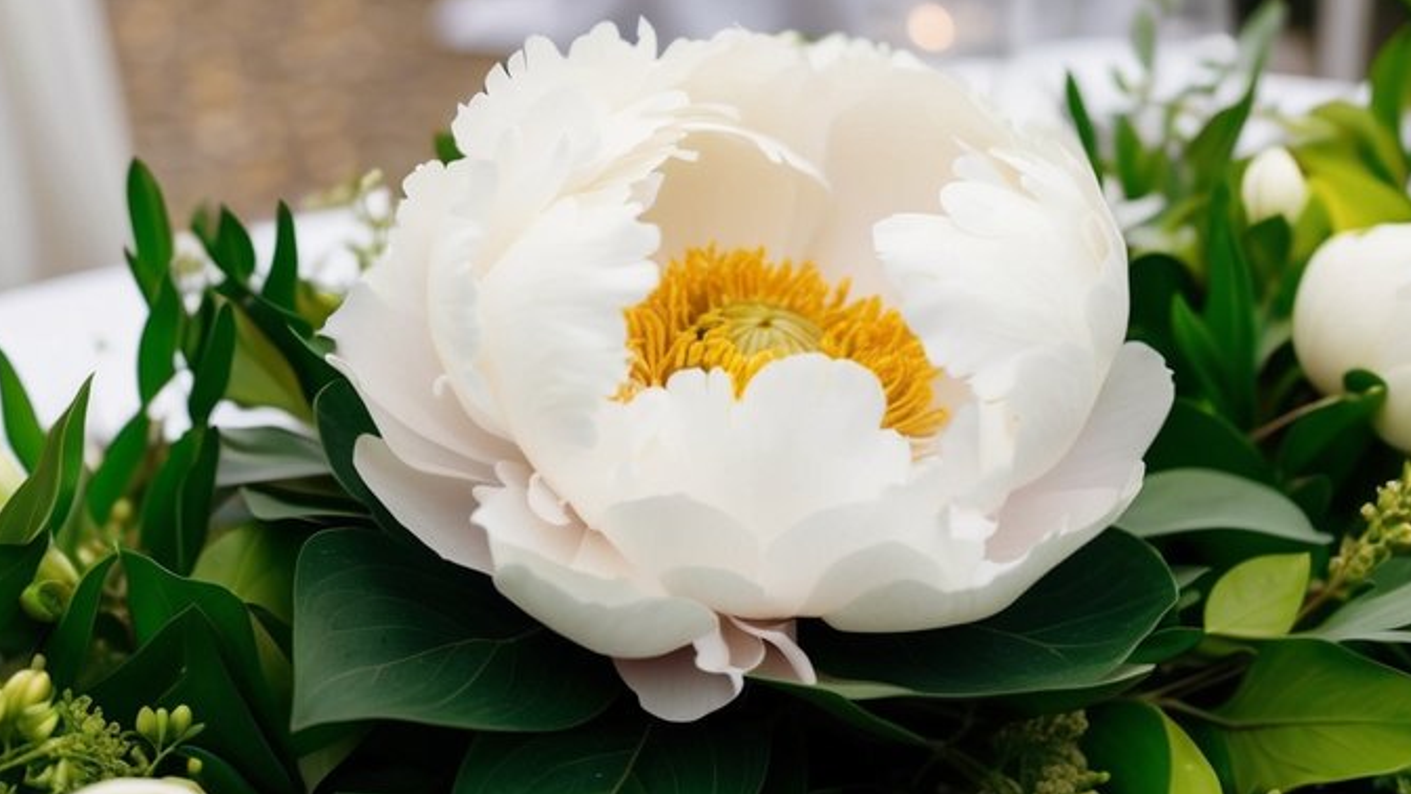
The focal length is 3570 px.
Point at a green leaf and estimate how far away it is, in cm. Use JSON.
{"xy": [1019, 637], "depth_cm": 66.0}
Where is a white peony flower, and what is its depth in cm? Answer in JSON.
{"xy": [746, 356], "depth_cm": 67.1}
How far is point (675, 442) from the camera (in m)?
0.612
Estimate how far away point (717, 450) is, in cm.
60.9
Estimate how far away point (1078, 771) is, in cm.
67.5
